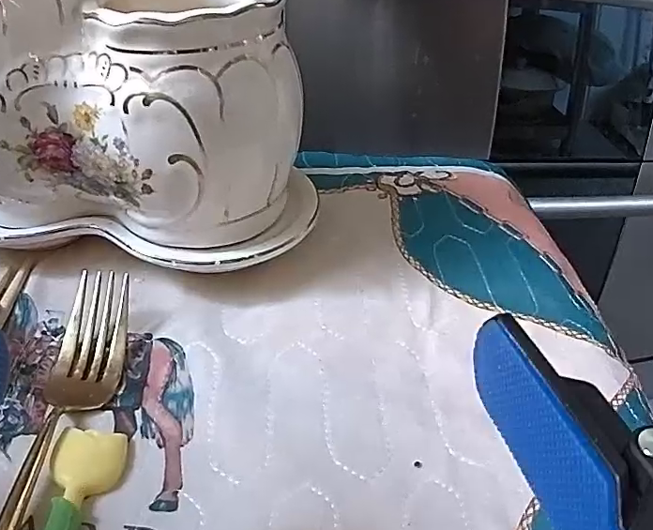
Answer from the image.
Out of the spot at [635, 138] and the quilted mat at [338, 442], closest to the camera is the quilted mat at [338, 442].
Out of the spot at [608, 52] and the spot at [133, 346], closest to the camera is the spot at [133, 346].
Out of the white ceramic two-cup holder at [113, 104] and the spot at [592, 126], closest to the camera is the white ceramic two-cup holder at [113, 104].
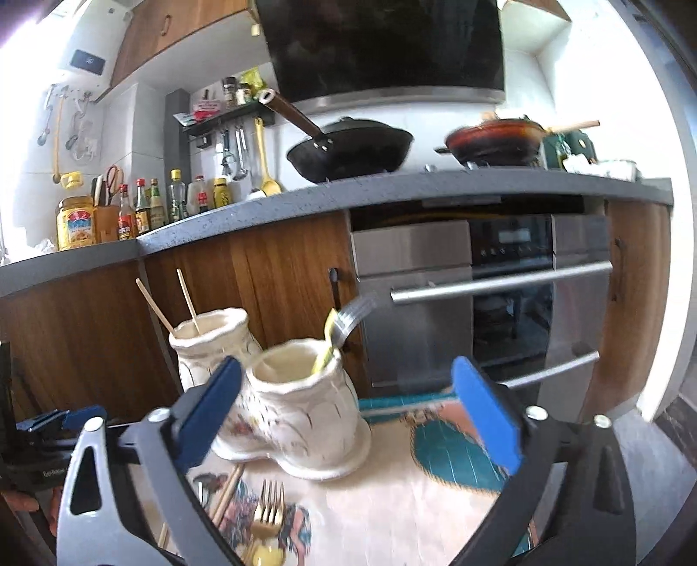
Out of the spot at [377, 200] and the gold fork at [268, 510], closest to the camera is the gold fork at [268, 510].
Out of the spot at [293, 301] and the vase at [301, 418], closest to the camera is the vase at [301, 418].
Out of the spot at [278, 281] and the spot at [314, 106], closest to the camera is the spot at [278, 281].
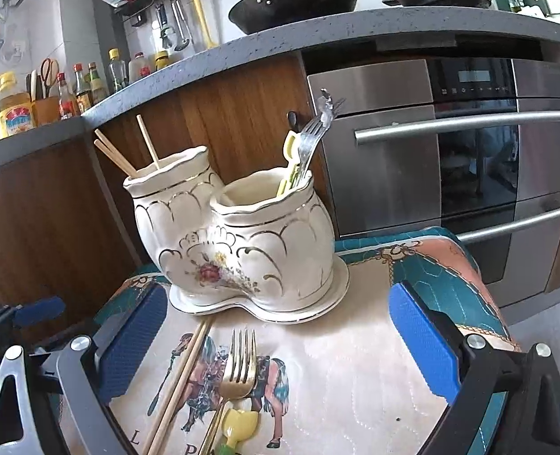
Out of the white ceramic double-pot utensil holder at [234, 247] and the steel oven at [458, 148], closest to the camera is the white ceramic double-pot utensil holder.
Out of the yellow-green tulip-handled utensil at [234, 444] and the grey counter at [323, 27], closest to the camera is the yellow-green tulip-handled utensil.
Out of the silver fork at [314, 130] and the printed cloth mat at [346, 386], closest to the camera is the printed cloth mat.
